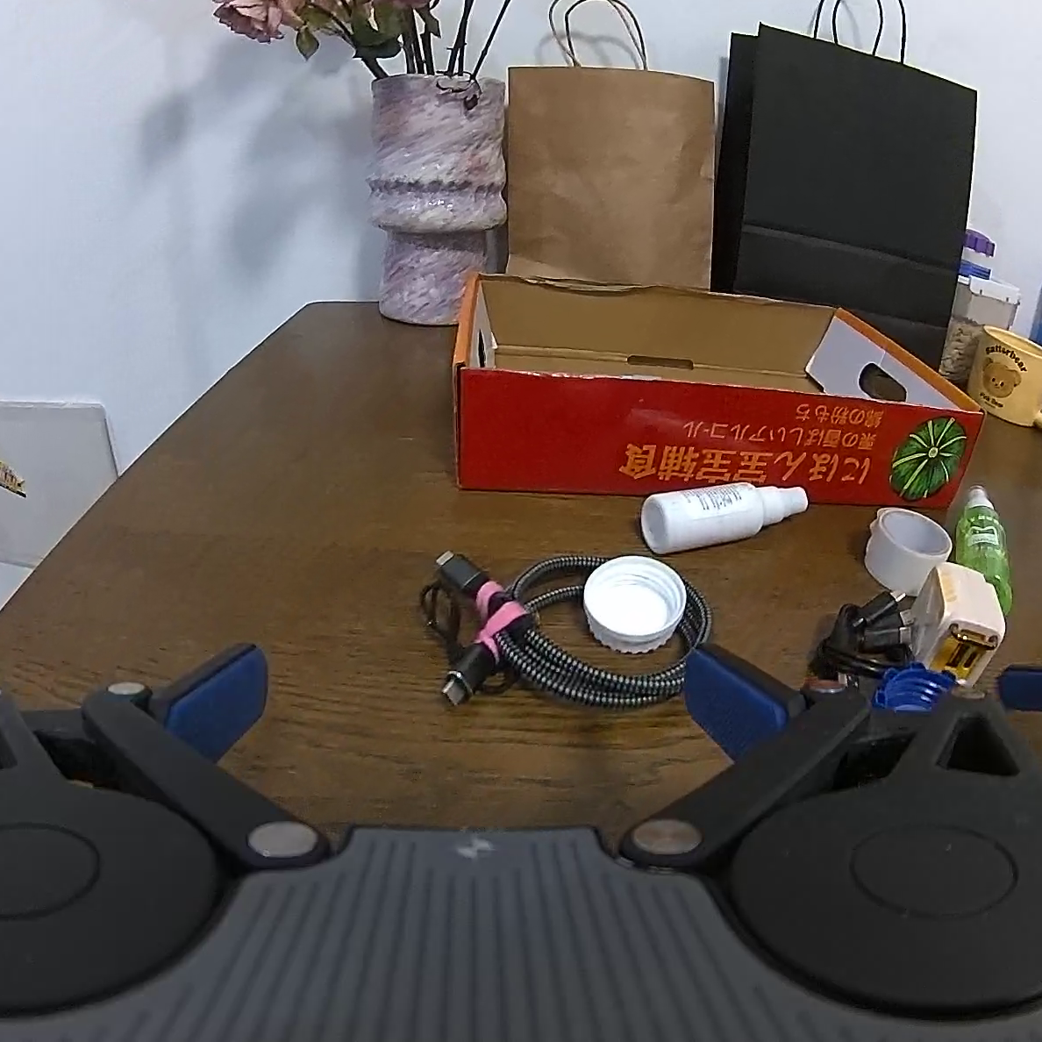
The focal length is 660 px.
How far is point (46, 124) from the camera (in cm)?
61.7
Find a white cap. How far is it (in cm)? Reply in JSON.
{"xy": [635, 604], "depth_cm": 25.0}
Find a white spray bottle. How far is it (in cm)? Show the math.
Position in the image: (723, 514)
Opposite edges: (720, 485), (728, 543)
Apparent size = √((728 − 720)² + (543 − 485)²) = 59 px
Actual size ≈ 2.8 cm
Distance from the camera = focal length × actual size ÷ apparent size = 660 × 2.8 ÷ 59 = 31.3 cm
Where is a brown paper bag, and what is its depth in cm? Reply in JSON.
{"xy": [609, 174], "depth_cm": 56.6}
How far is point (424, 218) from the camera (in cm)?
54.3
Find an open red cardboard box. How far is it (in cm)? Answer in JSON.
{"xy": [710, 438], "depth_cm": 32.9}
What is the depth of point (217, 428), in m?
0.413
